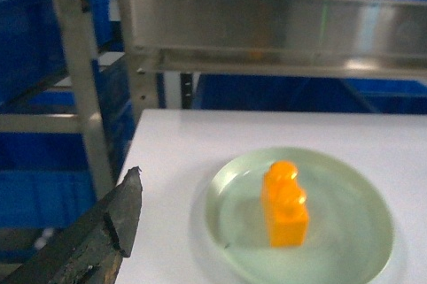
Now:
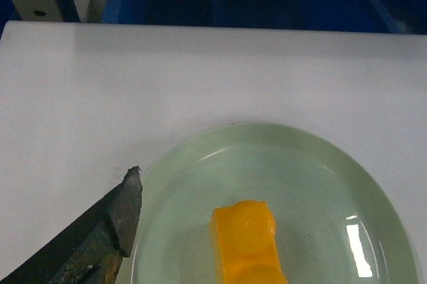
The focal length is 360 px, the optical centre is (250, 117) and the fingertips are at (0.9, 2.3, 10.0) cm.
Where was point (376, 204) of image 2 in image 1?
[367, 192]
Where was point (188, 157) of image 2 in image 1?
[248, 163]
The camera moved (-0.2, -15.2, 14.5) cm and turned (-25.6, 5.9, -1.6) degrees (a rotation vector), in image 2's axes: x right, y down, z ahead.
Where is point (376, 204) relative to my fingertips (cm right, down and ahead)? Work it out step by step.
Match in image 1: (367, 192)
Lens distortion: small
Without the rotation = (367, 192) rotated by (25.6, -5.9, 1.6) degrees = (327, 31)
Parallax in y = 31 − 204 = -173 px
Pixels from centre = 31 − 117 = -86 px
Depth = (focal length × move down − pixels from centre × move ahead) ÷ parallax = (360 × (-15.2) − (-86) × 14.5) ÷ (-173) = (-5472 − (-1247)) ÷ (-173) = -4225 ÷ (-173) = 24.4 cm
Right of the camera = (x − centre x) × depth ÷ focal length = (376 − 250) × 24.4 ÷ 360 = 8.5 cm
Down from the camera = (y − centre y) × depth ÷ focal length = (204 − 117) × 24.4 ÷ 360 = 5.9 cm
From the fingertips = (right, down, depth) − fingertips = (8.5, 5.9, 24.4) − (0.9, 2.3, 10.0) = (7.6, 3.6, 14.4) cm
Is that point where the fingertips would close? no
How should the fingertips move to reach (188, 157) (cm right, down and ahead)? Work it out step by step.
Match in image 1: (248, 163)
Lens distortion: small
Without the rotation = (248, 163) rotated by (25.6, -5.9, 1.6) degrees = (210, -3)
Parallax in y = -3 − 157 = -160 px
Pixels from centre = -3 − 117 = -120 px
Depth = (focal length × move down − pixels from centre × move ahead) ÷ parallax = (360 × (-15.2) − (-120) × 14.5) ÷ (-160) = (-5472 − (-1740)) ÷ (-160) = -3732 ÷ (-160) = 23.3 cm
Right of the camera = (x − centre x) × depth ÷ focal length = (188 − 250) × 23.3 ÷ 360 = -4.0 cm
Down from the camera = (y − centre y) × depth ÷ focal length = (157 − 117) × 23.3 ÷ 360 = 2.6 cm
From the fingertips = (right, down, depth) − fingertips = (-4.0, 2.6, 23.3) − (0.9, 2.3, 10.0) = (-4.9, 0.3, 13.3) cm
Is that point where the fingertips would close? no
